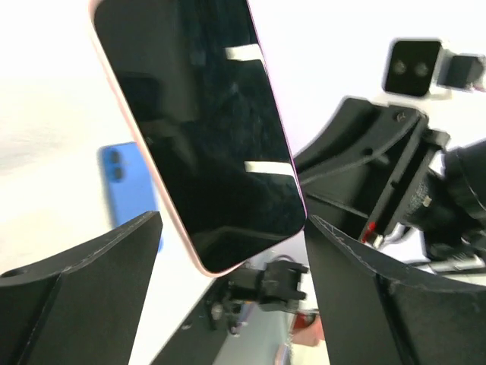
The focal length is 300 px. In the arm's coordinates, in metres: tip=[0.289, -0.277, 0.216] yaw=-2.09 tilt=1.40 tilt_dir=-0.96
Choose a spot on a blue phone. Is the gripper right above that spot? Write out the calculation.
Blue phone: pixel (127, 175)
Spot straight below the gripper: (215, 220)
Error right in the image ≈ 0.118 m (as if seen from straight overhead; perspective puts the point's pixel left of the landing spot)
Error up in the image ≈ 0.069 m
Image right, in the arm's axes = (cos(yaw), sin(yaw)) = (cos(-2.09), sin(-2.09)) = (-0.496, -0.868)
Image up, in the arm's axes = (-sin(yaw), cos(yaw)) = (0.868, -0.496)
Move = error right · image right + error up · image up = 0.118 · (-0.496, -0.868) + 0.069 · (0.868, -0.496) = (0.001, -0.137) m
New position = tip + move = (0.289, -0.277) + (0.001, -0.137) = (0.290, -0.414) m
Length of the move = √(0.001² + (-0.137)²) = 0.137 m
Lined up (within 0.02 m)? 0.137 ≥ 0.02, so no
